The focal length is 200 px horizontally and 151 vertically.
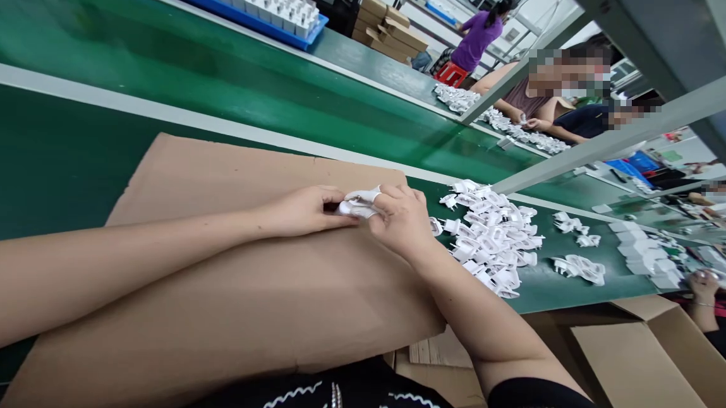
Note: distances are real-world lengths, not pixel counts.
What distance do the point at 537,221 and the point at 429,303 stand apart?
54.0cm

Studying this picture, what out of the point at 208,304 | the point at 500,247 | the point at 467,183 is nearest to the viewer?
the point at 208,304

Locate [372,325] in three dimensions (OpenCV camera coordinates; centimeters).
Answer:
(1.3, 19.5, 23.8)

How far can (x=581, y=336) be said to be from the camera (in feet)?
1.56

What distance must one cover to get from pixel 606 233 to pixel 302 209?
1.20 meters

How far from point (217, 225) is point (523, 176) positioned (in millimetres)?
586

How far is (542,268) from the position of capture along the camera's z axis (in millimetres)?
413

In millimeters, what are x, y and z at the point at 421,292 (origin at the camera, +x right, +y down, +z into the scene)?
(87, 174, 281)

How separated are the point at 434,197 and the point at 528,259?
10.85 inches

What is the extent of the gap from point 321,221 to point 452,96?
2.945 ft

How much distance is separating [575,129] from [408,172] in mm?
2006

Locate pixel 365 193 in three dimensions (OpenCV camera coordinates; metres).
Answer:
(0.005, -0.018, 0.249)

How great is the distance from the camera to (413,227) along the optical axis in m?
0.23

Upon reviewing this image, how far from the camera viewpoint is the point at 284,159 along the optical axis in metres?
0.34

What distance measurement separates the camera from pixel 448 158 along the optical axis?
0.55 m

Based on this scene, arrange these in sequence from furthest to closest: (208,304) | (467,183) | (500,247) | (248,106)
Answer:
(467,183), (248,106), (500,247), (208,304)

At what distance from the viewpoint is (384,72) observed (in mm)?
714

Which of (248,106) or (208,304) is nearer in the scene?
(208,304)

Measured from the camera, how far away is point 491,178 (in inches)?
22.80

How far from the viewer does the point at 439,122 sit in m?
0.67

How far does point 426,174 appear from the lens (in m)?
0.45

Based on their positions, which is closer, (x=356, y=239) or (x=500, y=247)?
(x=356, y=239)
